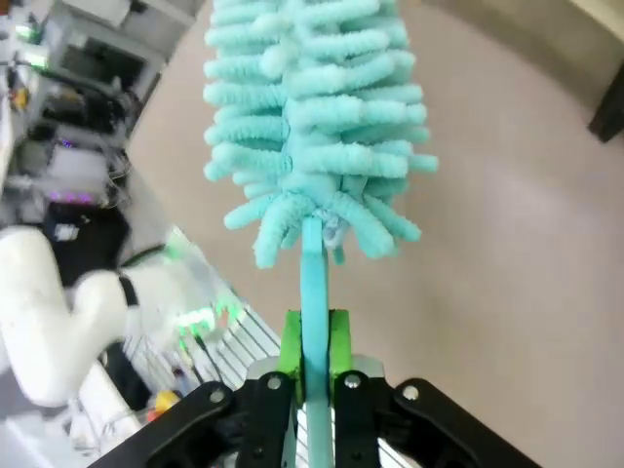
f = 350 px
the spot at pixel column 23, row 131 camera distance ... 135.9 centimetres
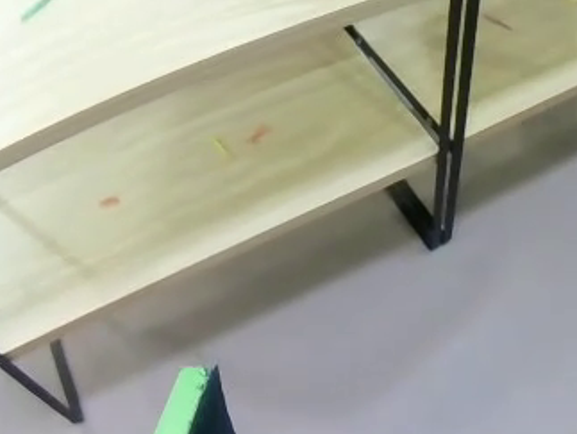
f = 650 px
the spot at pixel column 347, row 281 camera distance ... 65.3 centimetres
